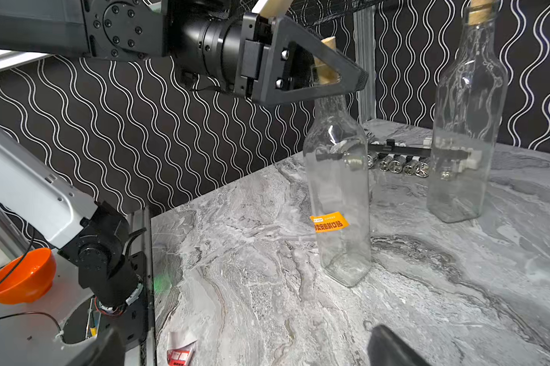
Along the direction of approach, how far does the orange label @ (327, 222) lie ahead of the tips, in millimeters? 196
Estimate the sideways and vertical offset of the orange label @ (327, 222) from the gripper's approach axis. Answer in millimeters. right: 91, down: 73
